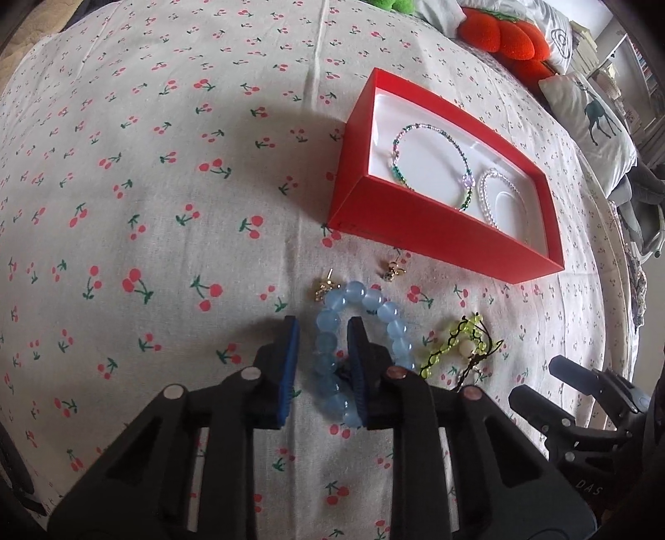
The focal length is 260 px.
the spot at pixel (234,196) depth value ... 0.13 meters
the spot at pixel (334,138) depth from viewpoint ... 0.16 meters
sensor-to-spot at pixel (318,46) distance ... 0.20 meters
